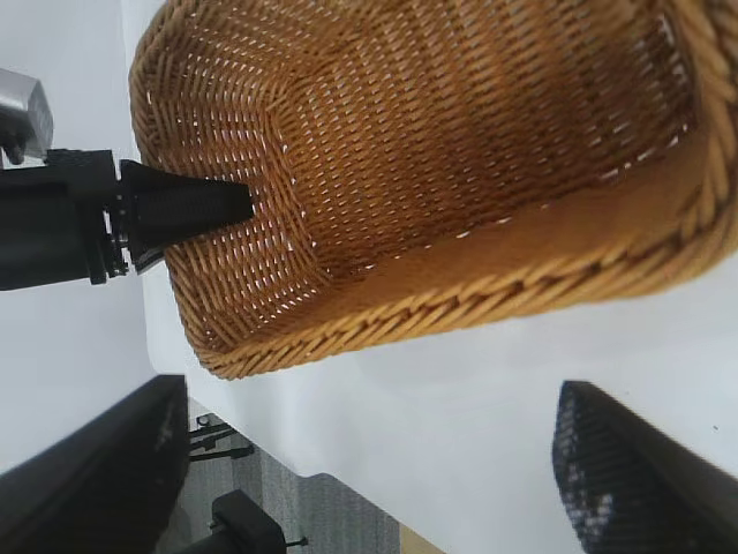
Which is farther away in this picture, pixel <599, 47> or pixel <546, 450>?
pixel <546, 450>

Which is farther away in this picture, pixel <706, 377> or pixel <98, 396>?
pixel <98, 396>

Which is farther away in this picture, pixel <102, 19> or pixel <614, 369>?
pixel <102, 19>

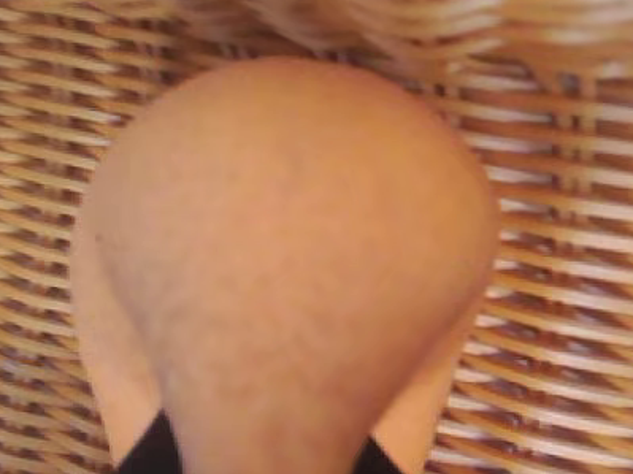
Which is farther away in this picture, pixel <559, 100> or pixel <27, 324>?
pixel <27, 324>

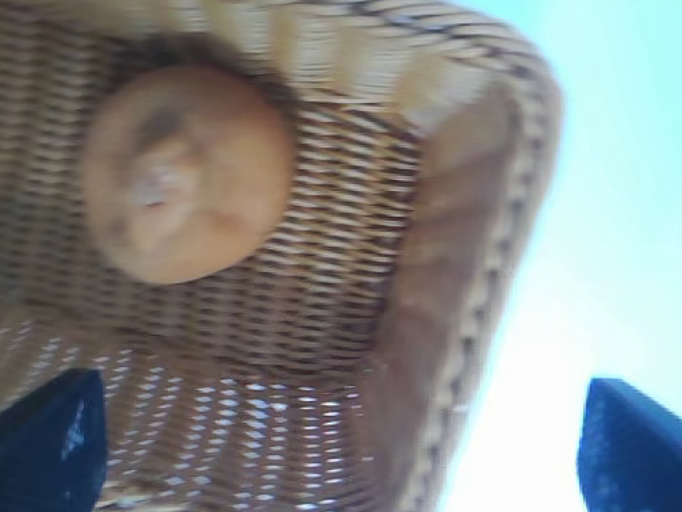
Which is farther away in this picture, pixel <483, 94> or pixel <133, 286>?
pixel <133, 286>

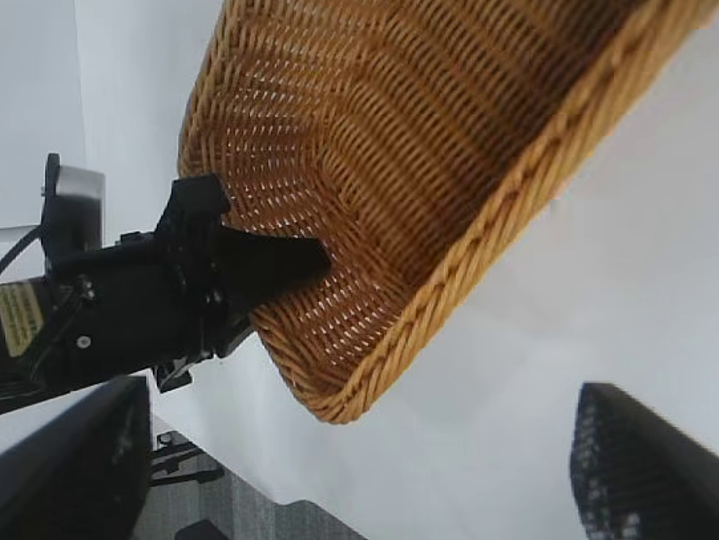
Which is farther away in this picture, pixel <302, 7> or pixel <5, 226>?
pixel <5, 226>

